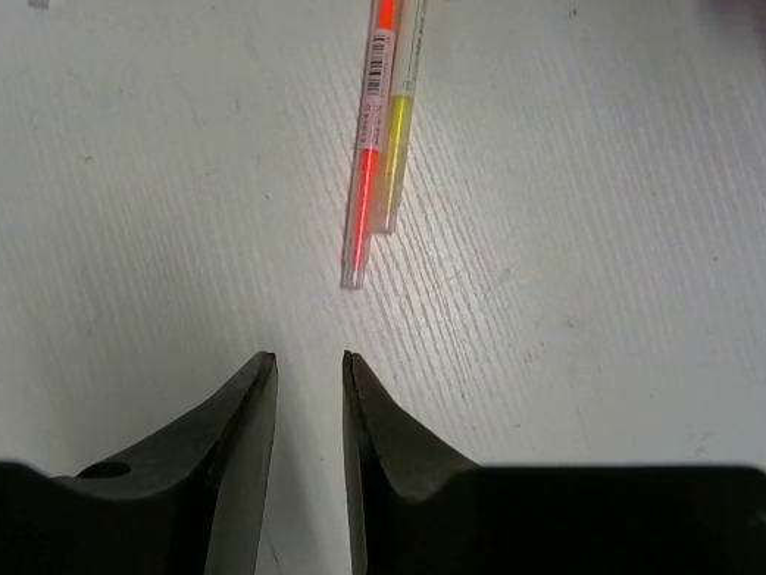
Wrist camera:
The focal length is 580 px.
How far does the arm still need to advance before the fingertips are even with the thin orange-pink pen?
Approximately 0.137 m
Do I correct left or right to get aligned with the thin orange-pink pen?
Right
